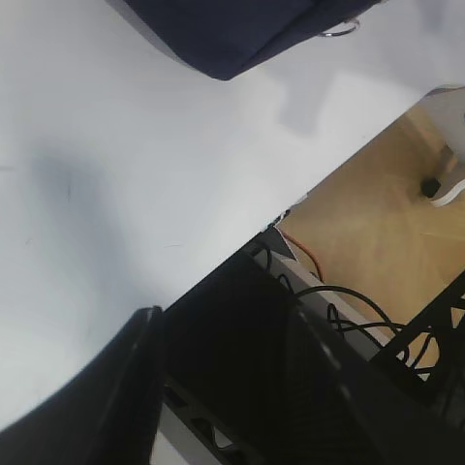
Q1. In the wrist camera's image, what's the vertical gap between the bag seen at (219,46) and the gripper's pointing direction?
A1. Up 6.5 cm.

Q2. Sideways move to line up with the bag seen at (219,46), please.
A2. Left 0.3 cm.

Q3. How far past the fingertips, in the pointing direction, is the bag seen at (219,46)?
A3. 22.7 cm.

